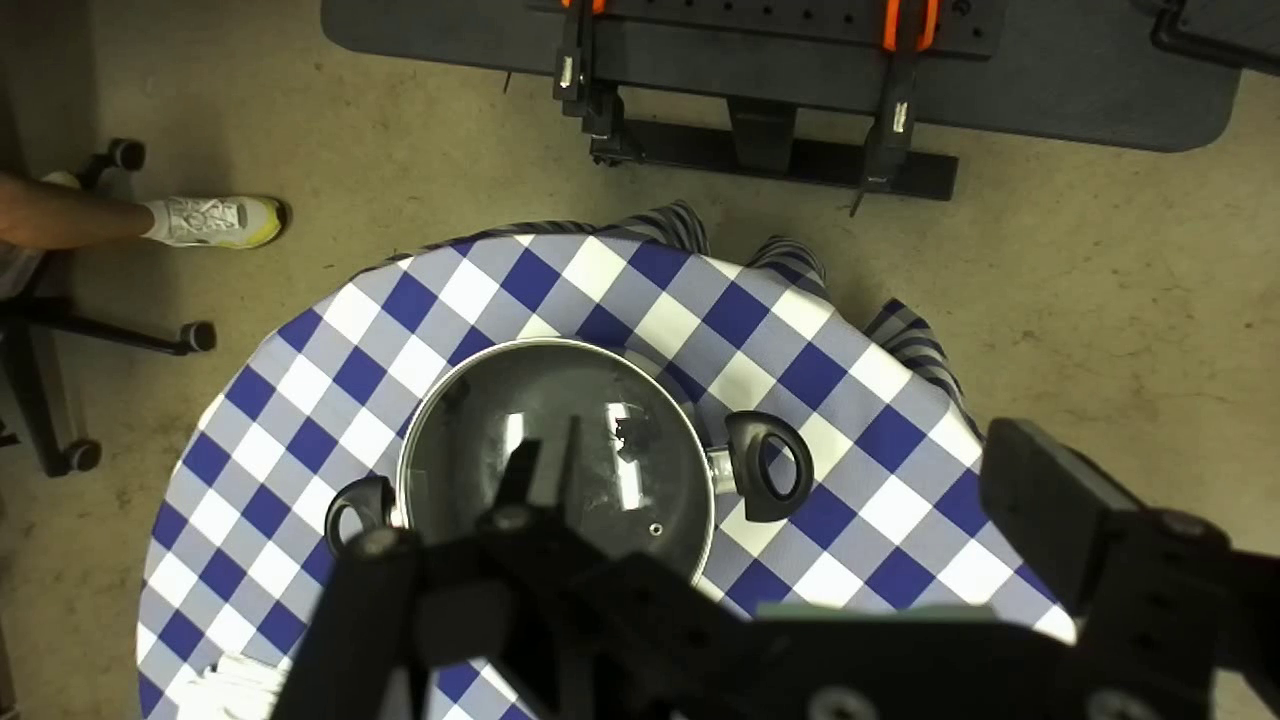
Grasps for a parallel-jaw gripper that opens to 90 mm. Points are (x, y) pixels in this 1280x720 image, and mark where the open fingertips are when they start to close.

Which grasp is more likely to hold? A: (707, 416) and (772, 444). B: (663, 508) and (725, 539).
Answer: B

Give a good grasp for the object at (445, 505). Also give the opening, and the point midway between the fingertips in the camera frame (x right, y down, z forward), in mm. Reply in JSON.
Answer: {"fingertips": [[572, 384], [580, 322]], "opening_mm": 48, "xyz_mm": [-48, -5, 562]}

